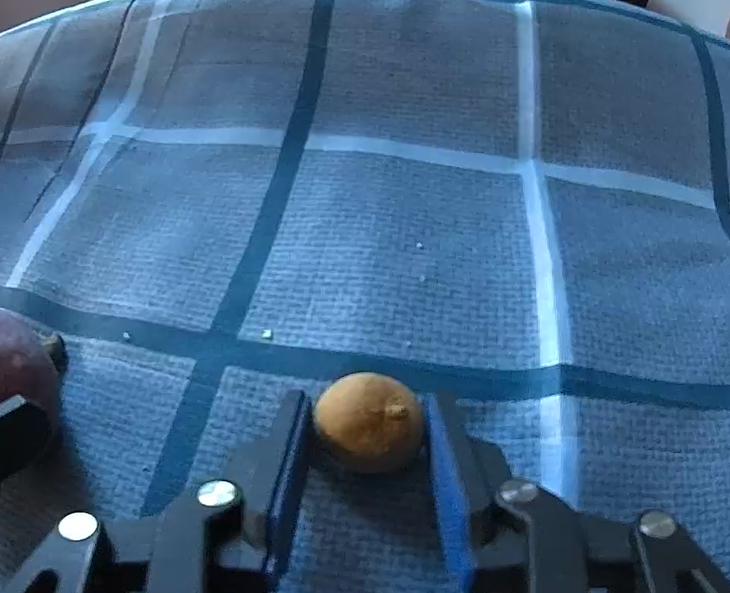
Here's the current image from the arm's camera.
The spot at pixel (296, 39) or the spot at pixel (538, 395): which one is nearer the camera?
spot at pixel (538, 395)
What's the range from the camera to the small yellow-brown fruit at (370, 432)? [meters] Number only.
0.104
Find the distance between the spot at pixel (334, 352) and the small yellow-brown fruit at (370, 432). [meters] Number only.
0.040
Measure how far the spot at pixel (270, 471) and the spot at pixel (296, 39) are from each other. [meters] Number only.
0.206
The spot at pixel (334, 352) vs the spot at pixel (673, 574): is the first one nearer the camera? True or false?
False
